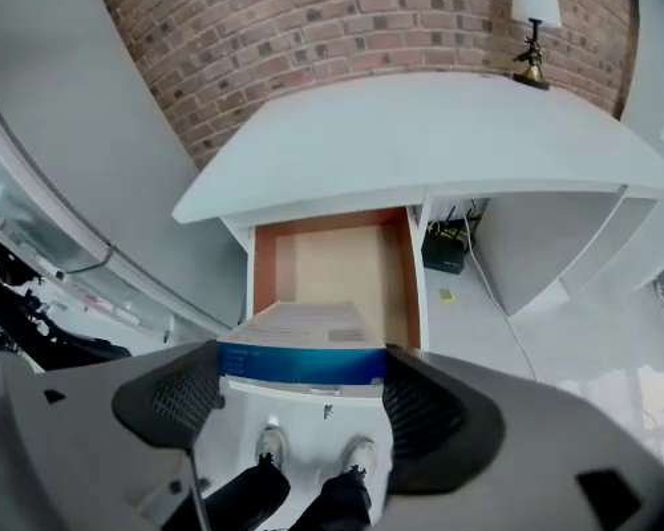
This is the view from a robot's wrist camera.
The camera's distance to pixel <217, 316> comes out to 28.7 inches.
Comparing pixel <186, 202> with the drawer seen at <335, 266>, the nearer to the camera is pixel <186, 202>.
Seen from the camera, pixel <311, 88> lies at a depth of 20.1 inches.
The segment joining pixel <217, 316> and the drawer seen at <335, 266> has a length of 23.5 inches.
Pixel <214, 393> sits 3.0 inches from the camera.
